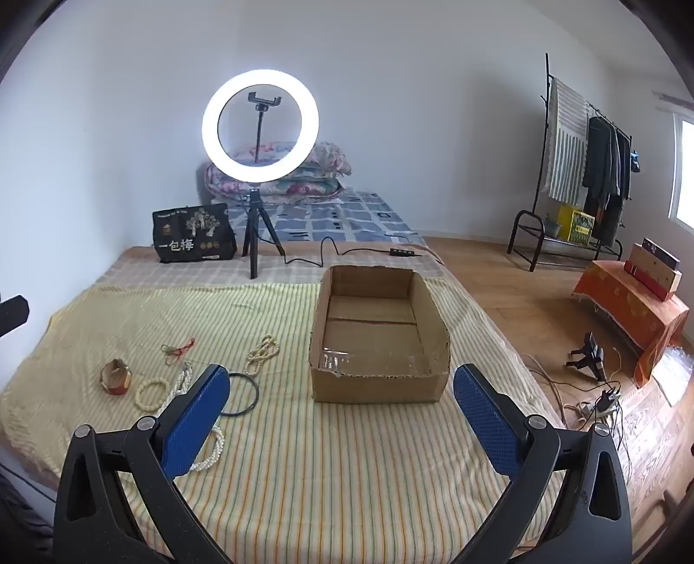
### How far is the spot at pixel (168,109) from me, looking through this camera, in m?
0.728

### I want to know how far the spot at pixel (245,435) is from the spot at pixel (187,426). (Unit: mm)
233

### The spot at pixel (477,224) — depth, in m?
1.893

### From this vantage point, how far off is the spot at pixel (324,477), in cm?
22.1

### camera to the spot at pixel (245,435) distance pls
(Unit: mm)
255

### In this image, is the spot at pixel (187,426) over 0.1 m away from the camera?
no

